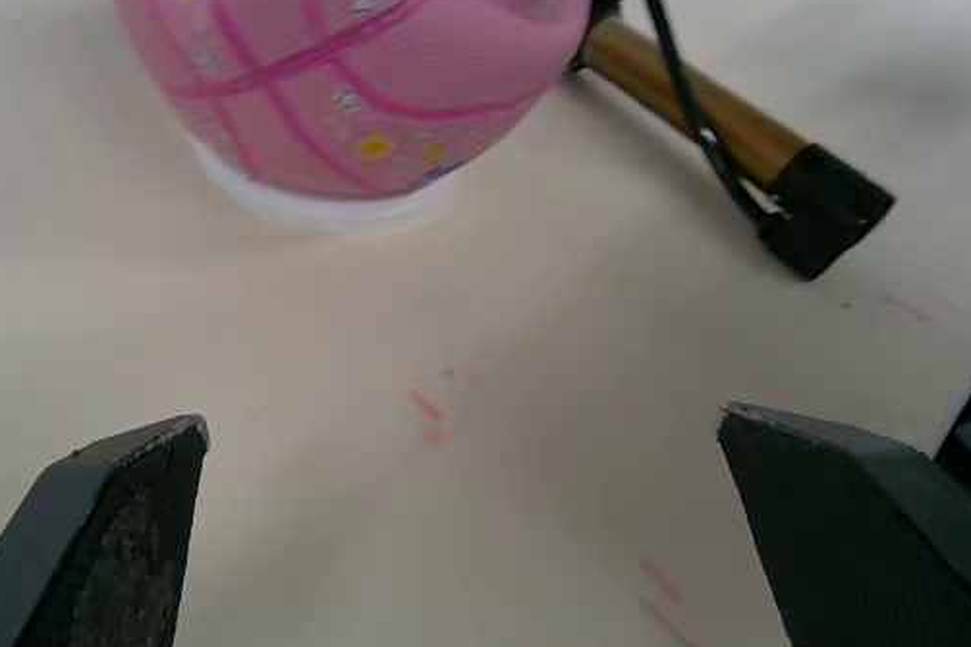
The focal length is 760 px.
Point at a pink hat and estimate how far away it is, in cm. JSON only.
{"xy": [304, 29], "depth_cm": 20.8}
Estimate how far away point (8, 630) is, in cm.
5.6
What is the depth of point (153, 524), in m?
0.082
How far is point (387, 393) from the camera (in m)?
0.258
